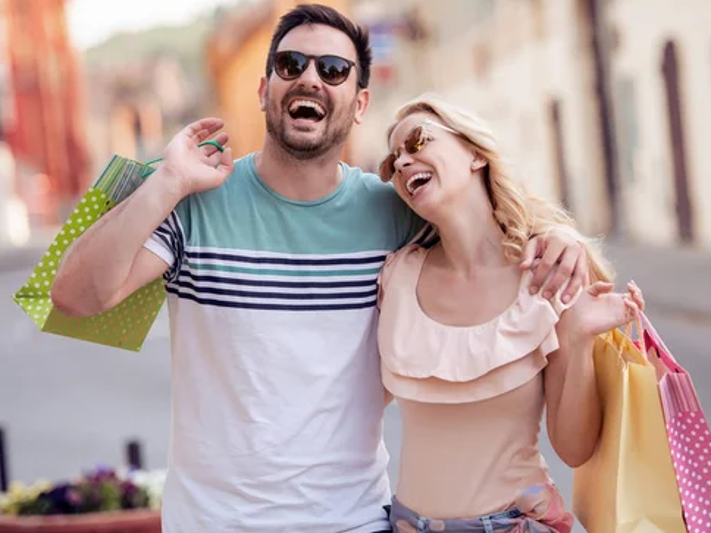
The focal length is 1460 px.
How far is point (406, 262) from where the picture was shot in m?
3.47

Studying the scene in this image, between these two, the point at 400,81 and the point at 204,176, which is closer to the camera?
the point at 204,176

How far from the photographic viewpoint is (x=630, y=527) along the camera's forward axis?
10.2ft

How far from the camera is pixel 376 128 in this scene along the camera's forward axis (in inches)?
1799

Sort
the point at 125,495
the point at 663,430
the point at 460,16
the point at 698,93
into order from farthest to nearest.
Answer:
the point at 460,16 > the point at 698,93 > the point at 125,495 > the point at 663,430

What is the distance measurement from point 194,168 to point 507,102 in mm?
30507

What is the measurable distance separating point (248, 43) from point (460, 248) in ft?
216

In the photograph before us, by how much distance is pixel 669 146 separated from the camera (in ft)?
79.3

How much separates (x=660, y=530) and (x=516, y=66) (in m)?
29.6

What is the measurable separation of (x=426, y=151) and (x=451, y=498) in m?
0.79

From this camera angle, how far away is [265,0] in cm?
6232

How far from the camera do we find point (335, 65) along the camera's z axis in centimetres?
349

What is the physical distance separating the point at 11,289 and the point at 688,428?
29.9 meters

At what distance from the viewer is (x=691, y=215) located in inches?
926

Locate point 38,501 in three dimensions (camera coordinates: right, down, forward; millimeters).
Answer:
(-1339, 994, 6171)

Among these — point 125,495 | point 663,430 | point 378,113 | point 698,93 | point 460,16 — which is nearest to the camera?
point 663,430

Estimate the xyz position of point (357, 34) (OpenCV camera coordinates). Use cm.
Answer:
(1, -57, 359)

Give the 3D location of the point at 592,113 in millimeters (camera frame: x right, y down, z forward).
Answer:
(4604, -2965, 28261)

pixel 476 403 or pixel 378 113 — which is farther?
pixel 378 113

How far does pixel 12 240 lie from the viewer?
5516 centimetres

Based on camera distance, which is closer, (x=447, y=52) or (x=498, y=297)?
(x=498, y=297)

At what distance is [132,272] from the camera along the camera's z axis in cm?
330

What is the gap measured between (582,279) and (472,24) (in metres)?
32.8
